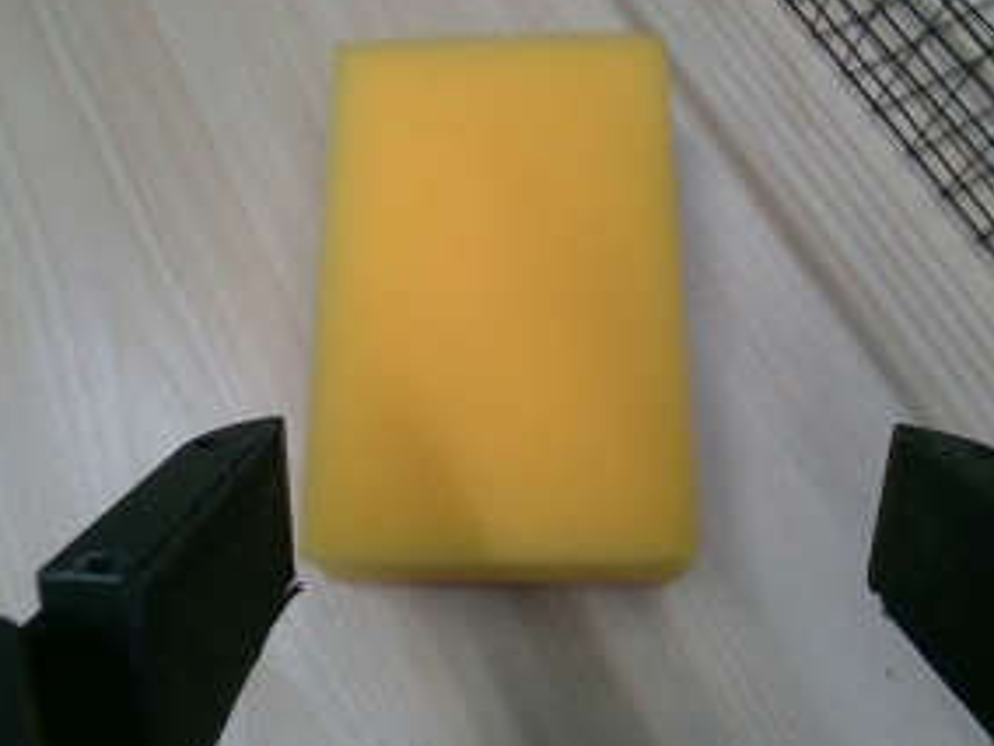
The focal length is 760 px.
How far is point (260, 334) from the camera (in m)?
0.17
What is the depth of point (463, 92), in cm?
15.5
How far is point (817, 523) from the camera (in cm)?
15.7
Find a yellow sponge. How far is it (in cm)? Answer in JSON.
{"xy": [498, 443], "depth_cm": 13.6}
